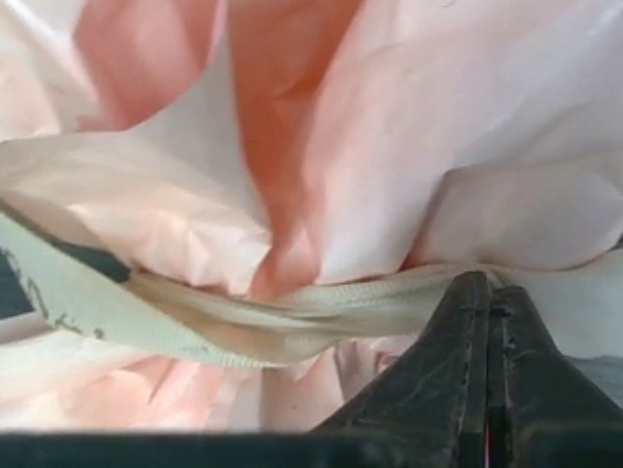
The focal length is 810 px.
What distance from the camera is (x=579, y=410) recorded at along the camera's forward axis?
0.084 m

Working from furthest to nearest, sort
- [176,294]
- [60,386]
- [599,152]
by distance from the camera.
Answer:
[60,386] > [176,294] > [599,152]

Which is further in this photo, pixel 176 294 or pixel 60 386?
pixel 60 386

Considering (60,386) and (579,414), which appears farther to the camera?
(60,386)

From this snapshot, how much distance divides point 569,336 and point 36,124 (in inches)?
4.98

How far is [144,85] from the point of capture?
6.24 inches

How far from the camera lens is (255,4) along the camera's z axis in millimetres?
158

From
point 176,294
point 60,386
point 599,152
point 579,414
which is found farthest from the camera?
point 60,386

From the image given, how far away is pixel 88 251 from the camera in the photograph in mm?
171

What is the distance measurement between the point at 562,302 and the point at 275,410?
7.5 cm

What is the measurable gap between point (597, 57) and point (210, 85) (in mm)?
65

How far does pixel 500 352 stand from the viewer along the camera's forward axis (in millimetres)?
106

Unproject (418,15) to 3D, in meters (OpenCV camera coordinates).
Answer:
(0.019, -0.039, 0.143)

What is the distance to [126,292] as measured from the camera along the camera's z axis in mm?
162

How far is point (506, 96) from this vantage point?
0.449 ft

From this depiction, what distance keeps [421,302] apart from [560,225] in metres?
0.031

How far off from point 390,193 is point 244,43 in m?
0.041

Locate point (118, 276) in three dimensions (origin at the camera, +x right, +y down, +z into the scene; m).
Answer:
(-0.036, 0.008, 0.170)

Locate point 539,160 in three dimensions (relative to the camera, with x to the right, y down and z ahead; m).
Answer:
(0.041, -0.013, 0.142)

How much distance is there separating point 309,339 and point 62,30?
68 mm

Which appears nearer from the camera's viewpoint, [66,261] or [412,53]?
[412,53]

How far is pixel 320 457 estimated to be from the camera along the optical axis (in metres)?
0.035

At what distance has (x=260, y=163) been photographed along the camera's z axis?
0.534 ft
